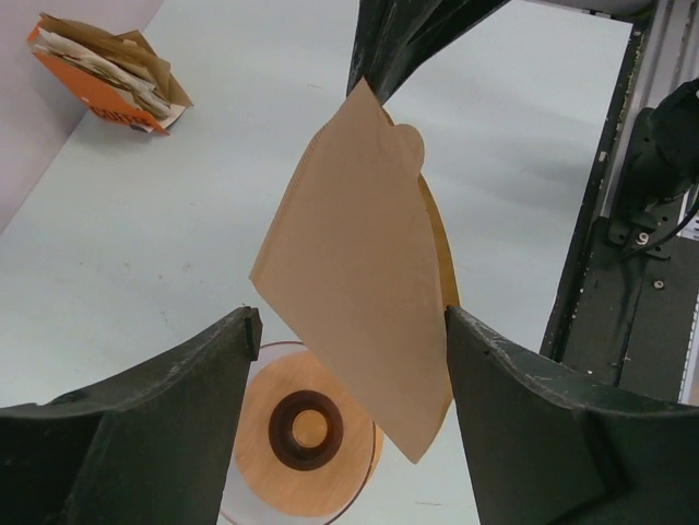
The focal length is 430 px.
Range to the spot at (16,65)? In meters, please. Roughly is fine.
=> Approx. 0.53 meters.
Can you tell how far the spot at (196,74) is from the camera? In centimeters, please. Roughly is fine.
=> Approx. 64 centimeters.
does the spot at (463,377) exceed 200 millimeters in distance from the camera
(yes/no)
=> No.
